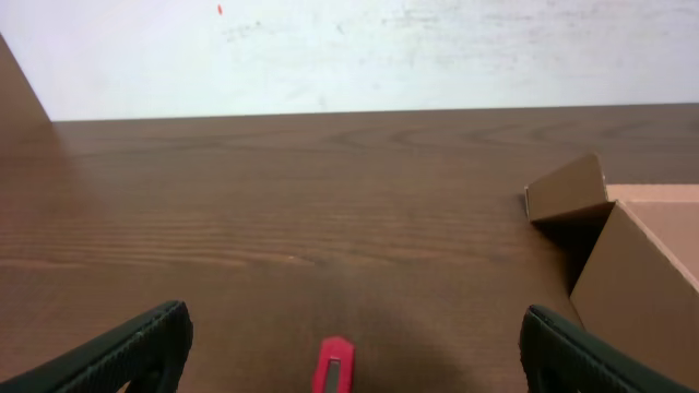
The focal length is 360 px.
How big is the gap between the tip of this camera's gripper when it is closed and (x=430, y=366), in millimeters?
185

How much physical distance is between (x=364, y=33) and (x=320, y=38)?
66 millimetres

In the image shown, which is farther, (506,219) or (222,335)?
(506,219)

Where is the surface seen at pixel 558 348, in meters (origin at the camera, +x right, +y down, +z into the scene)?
(0.045, 0.033, 0.077)

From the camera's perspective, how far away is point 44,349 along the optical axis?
26.9cm

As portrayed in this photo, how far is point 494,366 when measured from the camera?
247 millimetres

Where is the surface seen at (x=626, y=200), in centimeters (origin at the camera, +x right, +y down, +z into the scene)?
(18.2, 0.2, 23.4)

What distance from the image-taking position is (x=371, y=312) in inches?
11.26

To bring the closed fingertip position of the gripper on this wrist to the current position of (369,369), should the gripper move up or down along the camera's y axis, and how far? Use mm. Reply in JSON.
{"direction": "down", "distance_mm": 87}

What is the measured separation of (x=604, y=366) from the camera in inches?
2.53

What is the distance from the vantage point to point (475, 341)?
0.863 ft

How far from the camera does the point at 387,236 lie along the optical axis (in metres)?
0.36

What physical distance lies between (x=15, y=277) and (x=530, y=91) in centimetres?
69.0

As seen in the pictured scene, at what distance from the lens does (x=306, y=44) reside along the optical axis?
535mm

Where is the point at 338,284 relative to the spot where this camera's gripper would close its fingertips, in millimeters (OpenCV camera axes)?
(-12, 42, 216)

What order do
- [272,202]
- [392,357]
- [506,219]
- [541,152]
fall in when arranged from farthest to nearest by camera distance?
1. [541,152]
2. [272,202]
3. [506,219]
4. [392,357]

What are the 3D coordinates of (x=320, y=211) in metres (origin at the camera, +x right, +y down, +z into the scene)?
(-0.036, 0.015, 0.393)

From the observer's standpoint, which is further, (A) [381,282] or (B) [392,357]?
(A) [381,282]

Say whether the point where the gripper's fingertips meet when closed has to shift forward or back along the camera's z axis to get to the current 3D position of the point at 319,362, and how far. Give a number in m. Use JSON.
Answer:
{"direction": "forward", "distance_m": 0.146}

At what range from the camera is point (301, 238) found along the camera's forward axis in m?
0.36

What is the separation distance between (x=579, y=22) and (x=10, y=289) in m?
0.74

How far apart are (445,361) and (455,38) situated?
45.3cm

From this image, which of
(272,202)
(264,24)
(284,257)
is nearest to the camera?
(284,257)

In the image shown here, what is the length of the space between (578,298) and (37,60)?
805 millimetres

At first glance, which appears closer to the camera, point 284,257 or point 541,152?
point 284,257

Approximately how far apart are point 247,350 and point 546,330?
9.25 inches

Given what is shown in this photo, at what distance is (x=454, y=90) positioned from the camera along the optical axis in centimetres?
56.8
